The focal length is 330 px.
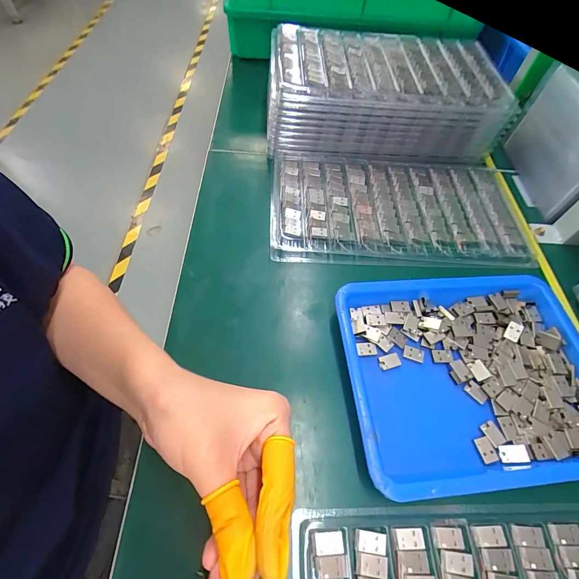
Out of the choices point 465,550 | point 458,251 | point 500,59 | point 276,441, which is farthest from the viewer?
point 500,59

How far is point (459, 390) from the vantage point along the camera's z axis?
0.933 feet

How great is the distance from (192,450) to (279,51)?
0.485m

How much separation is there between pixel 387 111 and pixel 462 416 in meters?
0.341

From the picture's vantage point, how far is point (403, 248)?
1.154 feet

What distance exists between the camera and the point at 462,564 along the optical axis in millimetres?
218

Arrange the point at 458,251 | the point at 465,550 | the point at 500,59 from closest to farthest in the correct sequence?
the point at 465,550, the point at 458,251, the point at 500,59

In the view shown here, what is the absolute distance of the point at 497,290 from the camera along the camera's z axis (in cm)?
32.5

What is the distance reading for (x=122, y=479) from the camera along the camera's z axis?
0.341 m

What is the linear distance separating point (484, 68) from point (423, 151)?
4.85 inches

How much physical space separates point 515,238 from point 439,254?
98 mm

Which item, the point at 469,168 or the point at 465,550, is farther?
the point at 469,168

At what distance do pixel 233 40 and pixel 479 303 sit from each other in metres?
0.582

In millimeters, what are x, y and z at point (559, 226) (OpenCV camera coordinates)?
(316, -73, 389)

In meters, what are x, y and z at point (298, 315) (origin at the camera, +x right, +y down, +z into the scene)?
(0.009, 0.025, 0.317)

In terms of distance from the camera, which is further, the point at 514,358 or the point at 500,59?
the point at 500,59

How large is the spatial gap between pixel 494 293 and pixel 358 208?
17.0cm

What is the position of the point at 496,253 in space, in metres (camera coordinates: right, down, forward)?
(0.227, -0.039, 0.365)

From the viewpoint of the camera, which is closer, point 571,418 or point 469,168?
point 571,418

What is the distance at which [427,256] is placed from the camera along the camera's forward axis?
360 mm

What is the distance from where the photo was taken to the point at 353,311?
1.032ft

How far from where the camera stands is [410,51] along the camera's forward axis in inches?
16.79

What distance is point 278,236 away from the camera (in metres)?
0.352
